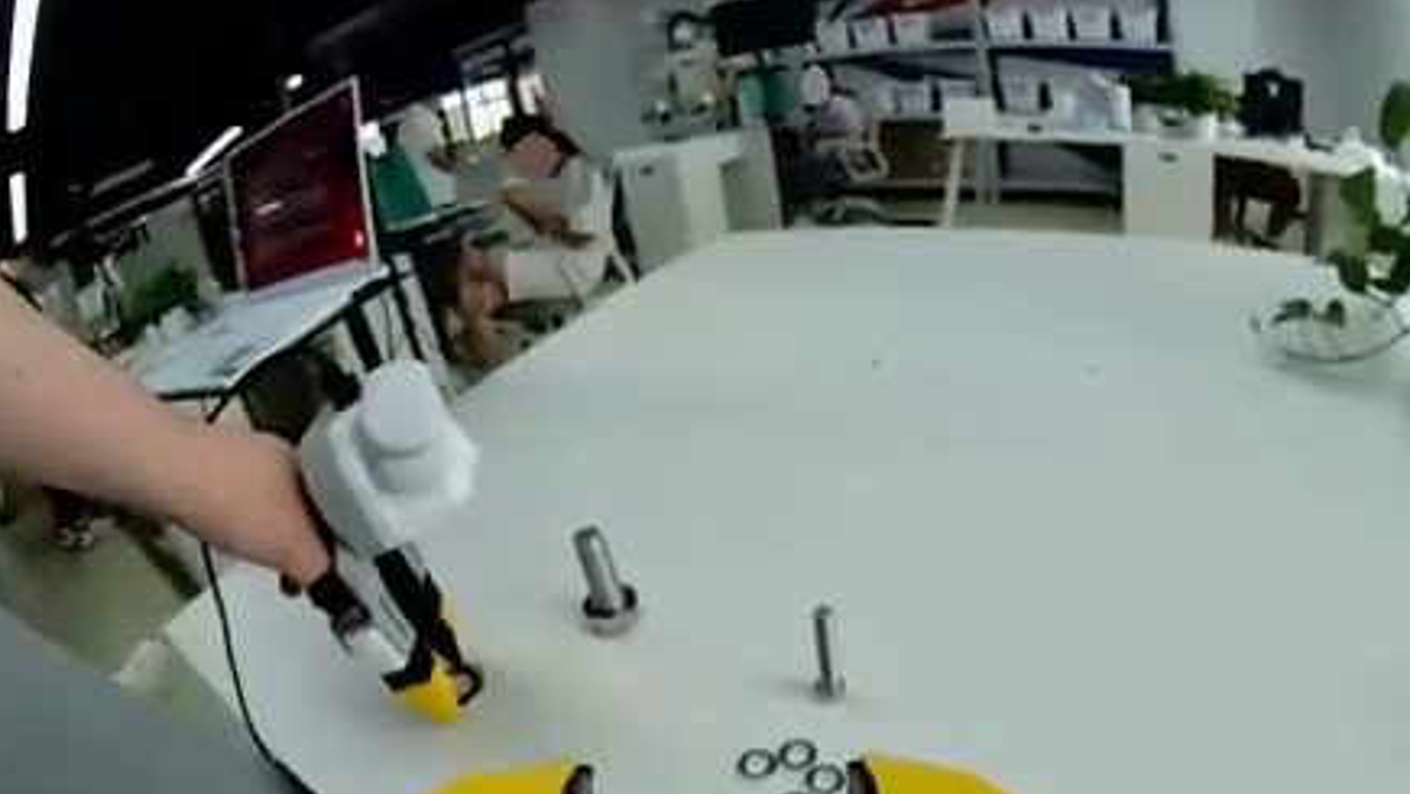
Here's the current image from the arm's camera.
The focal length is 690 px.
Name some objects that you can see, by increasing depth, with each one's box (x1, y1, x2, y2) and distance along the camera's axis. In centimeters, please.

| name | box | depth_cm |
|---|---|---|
| metal bolt | [574, 525, 639, 635] | 40.4 |
| computer monitor | [227, 78, 376, 292] | 75.1 |
| green potted plant | [1125, 71, 1238, 136] | 222.0 |
| green potted plant | [123, 266, 201, 334] | 249.3 |

